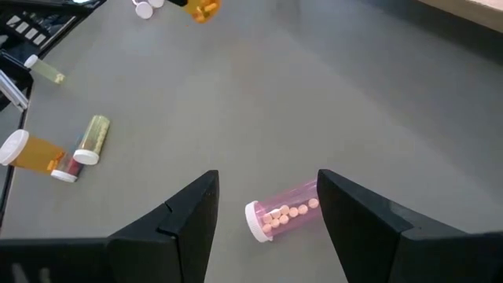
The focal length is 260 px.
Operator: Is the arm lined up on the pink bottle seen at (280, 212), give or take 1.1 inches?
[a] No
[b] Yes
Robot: [a]
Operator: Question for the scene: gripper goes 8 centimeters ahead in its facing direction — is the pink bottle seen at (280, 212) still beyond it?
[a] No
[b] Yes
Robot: [a]
